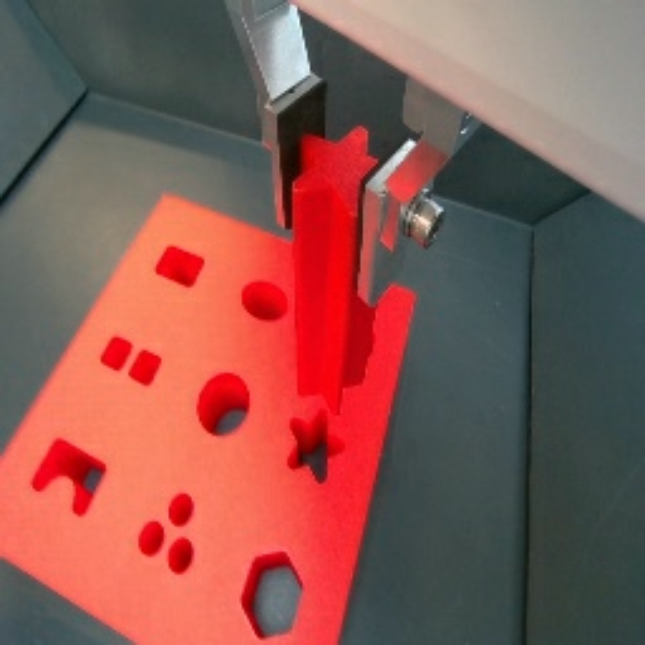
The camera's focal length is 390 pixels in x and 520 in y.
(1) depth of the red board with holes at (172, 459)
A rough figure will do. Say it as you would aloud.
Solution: two hundred fifty-three millimetres
